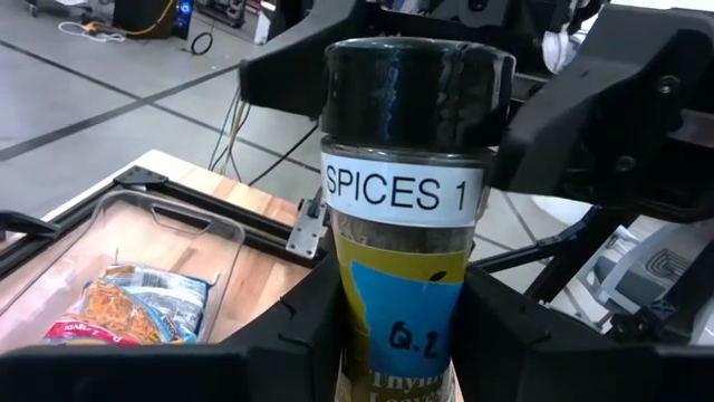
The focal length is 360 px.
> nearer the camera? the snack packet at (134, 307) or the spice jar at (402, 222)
The spice jar.
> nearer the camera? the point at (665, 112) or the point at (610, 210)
The point at (665, 112).
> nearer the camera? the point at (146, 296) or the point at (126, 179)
The point at (146, 296).
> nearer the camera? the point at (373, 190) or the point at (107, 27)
The point at (373, 190).
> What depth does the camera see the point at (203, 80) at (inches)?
140.4 in.
